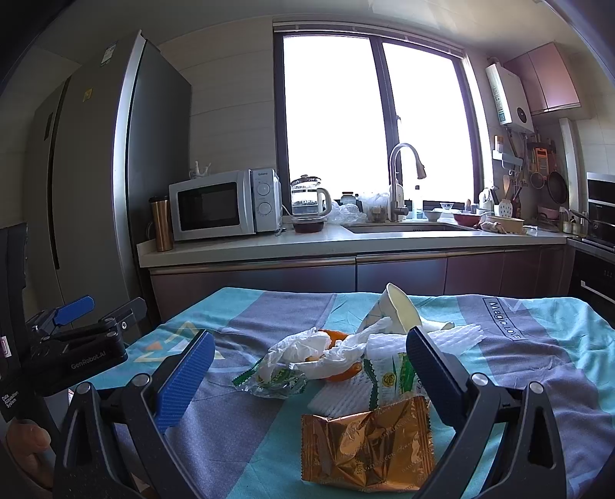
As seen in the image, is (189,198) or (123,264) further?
(189,198)

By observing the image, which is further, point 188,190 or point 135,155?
point 188,190

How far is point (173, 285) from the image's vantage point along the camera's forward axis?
2.343ft

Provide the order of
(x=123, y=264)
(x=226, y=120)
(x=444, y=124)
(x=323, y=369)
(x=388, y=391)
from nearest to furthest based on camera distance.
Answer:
(x=388, y=391) < (x=323, y=369) < (x=123, y=264) < (x=226, y=120) < (x=444, y=124)

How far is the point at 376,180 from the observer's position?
1.320 meters

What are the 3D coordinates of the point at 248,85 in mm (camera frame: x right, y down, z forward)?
(-346, -1027, 1016)

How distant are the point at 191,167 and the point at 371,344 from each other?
132.1 cm

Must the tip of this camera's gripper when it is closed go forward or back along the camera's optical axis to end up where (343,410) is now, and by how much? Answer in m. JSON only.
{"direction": "forward", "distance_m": 0.050}

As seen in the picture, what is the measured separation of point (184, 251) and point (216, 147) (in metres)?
0.724

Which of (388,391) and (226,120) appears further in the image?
(226,120)

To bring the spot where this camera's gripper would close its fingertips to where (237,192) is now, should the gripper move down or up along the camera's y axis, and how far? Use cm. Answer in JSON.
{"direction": "up", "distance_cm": 30.2}

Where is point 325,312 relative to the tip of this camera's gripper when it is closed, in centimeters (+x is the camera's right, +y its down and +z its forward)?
(2.9, 4.9, 30.0)

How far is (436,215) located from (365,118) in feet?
2.375

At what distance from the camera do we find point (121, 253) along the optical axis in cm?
59.9

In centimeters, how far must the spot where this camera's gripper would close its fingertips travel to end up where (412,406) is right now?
10.5

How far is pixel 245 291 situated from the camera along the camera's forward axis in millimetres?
545

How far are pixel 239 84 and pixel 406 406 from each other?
1511 mm

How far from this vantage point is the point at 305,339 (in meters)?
0.269

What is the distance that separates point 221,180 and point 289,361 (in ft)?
2.510

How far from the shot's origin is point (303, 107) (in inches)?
46.95

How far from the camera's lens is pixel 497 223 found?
0.773 metres

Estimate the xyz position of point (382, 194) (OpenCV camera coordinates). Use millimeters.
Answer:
(363, -353, 1098)

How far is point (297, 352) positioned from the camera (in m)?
0.255

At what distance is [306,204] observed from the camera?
3.602 feet

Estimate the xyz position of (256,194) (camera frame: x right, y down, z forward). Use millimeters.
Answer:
(-197, -269, 842)

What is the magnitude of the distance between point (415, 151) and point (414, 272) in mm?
595

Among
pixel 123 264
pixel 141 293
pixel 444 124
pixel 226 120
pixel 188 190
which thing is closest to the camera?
pixel 123 264
